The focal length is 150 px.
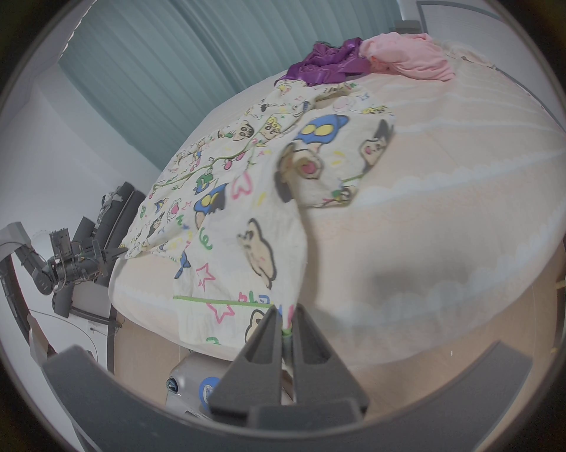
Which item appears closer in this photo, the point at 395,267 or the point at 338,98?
the point at 395,267

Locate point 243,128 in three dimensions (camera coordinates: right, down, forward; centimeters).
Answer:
(-7.0, -17.4, 24.0)

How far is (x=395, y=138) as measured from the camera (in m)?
0.12

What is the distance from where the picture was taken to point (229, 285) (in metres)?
0.10

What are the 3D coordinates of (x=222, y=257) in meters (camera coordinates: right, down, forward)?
(-0.048, 0.025, 0.115)

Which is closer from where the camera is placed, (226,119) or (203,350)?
(203,350)

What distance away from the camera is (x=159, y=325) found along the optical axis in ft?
0.44

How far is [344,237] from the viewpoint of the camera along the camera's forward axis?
0.316 feet

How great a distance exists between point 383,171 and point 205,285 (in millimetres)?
173

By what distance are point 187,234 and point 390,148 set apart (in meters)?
0.23

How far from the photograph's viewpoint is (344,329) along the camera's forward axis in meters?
0.07

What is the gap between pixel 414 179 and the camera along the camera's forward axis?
0.09 m

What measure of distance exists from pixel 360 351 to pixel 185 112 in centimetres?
204.4

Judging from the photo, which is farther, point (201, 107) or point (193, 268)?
point (201, 107)

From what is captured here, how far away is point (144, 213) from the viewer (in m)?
0.33

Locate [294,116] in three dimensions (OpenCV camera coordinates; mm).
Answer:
(18, -169, 206)

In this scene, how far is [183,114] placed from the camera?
1239 millimetres

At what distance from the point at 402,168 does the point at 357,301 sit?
4.26 inches

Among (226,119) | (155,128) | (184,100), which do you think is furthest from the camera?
(155,128)

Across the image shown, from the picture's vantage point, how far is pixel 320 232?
10.5 centimetres

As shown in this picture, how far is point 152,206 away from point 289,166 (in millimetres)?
397

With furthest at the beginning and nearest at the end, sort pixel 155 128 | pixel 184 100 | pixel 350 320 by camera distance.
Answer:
pixel 155 128
pixel 184 100
pixel 350 320

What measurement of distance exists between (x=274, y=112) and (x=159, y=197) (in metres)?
0.32
